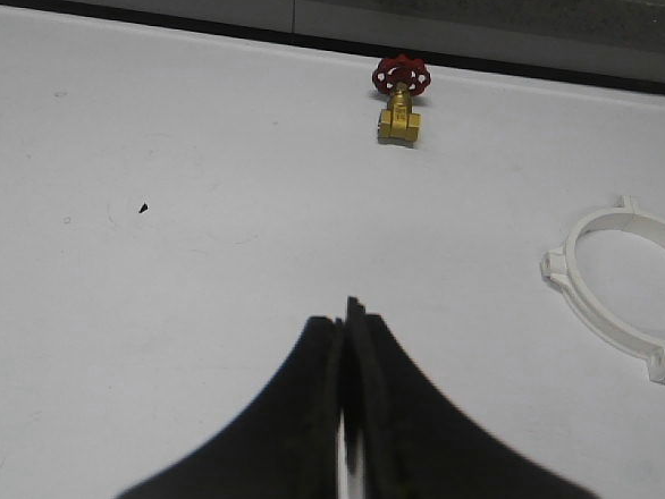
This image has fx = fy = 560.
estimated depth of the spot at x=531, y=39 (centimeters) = 52.5
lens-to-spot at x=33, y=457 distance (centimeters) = 30.8
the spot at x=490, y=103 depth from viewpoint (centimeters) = 52.4
